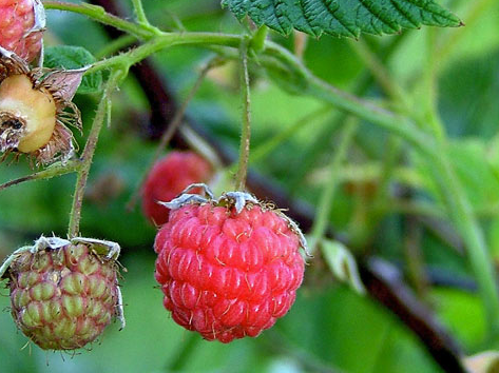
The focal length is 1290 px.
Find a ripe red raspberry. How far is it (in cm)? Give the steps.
Pixel: (228, 268)
Edge pixels: (156, 260), (302, 274)
Size in the image = √((302 - 156)² + (274 - 260)²) = 147 px
Physical size ≈ 1.8 cm
Depth = focal length · physical size / size in the image = 1290 · 1.8 / 147 = 15.8 cm
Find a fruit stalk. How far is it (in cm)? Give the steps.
Pixel: (90, 154)
Edge pixels: (69, 238), (113, 72)
Size in the image = √((113 - 69)² + (238 - 72)²) = 172 px
Physical size ≈ 2.1 cm
Depth = focal length · physical size / size in the image = 1290 · 2.1 / 172 = 15.8 cm
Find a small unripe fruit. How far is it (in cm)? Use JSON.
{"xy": [62, 290], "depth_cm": 15.5}
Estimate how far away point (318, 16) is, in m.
0.158
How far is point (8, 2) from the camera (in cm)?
15.1
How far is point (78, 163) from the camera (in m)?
0.156
